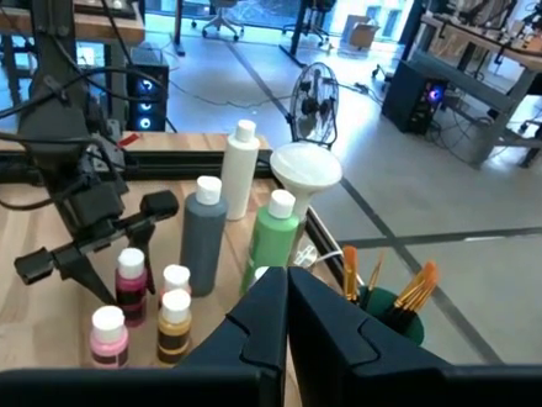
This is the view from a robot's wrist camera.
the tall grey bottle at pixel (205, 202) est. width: 44 millimetres
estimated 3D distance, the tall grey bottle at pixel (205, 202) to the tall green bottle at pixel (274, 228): 81 millimetres
